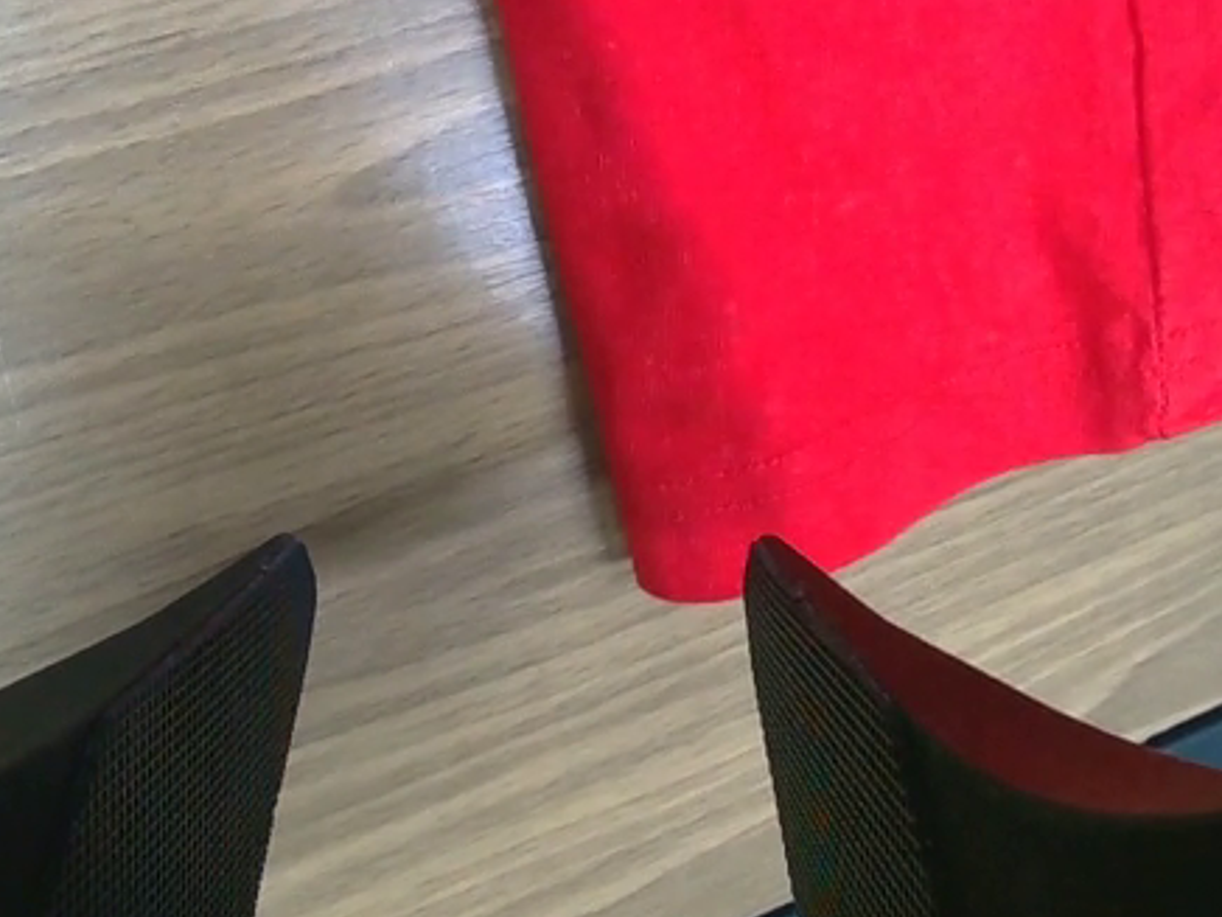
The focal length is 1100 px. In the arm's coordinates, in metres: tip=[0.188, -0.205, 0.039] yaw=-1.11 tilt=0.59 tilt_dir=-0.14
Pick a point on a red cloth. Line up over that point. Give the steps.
Red cloth: pixel (973, 85)
Spot straight below the gripper: (463, 476)
Error right in the image ≈ 0.082 m
Error up in the image ≈ 0.057 m
Image right, in the arm's axes = (cos(yaw), sin(yaw)) = (cos(-1.11), sin(-1.11)) = (0.445, -0.896)
Image up, in the arm's axes = (-sin(yaw), cos(yaw)) = (0.896, 0.445)
Move = error right × image right + error up × image up = 0.082 × (0.445, -0.896) + 0.057 × (0.896, 0.445) = (0.088, -0.048) m
Goal = tip + move = (0.188, -0.205) + (0.088, -0.048) = (0.276, -0.253) m
Length of the move = √(0.088² + (-0.048)²) = 0.100 m
Already lined up (within 0.02 m)? 0.100 ≥ 0.02, so no
